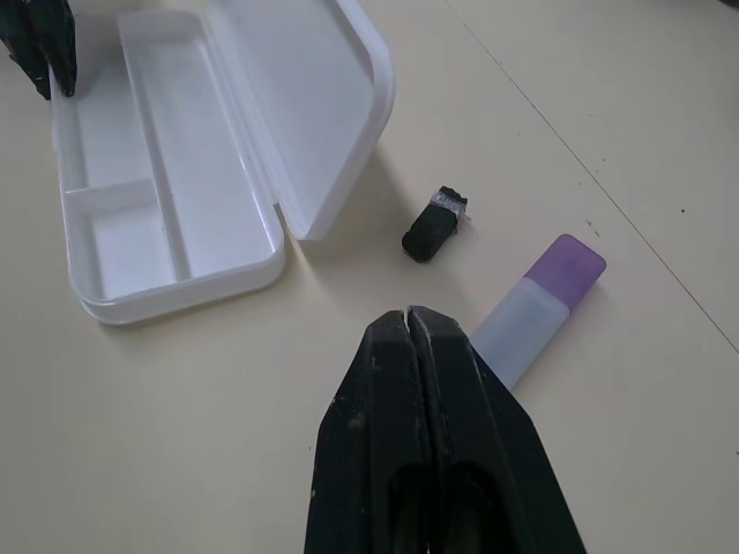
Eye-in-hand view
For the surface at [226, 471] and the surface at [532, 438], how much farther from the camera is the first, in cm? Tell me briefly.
By about 10.1 cm.
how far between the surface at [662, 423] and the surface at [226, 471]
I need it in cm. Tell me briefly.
Around 17.9 cm, point to point.
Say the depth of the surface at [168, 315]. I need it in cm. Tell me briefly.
Maybe 19.1 cm.
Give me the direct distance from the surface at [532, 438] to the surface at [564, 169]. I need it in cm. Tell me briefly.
Approximately 23.7 cm.
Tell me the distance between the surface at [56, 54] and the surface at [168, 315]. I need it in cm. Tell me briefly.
Somewhere around 15.3 cm.
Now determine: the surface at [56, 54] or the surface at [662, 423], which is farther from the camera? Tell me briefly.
That would be the surface at [56, 54].
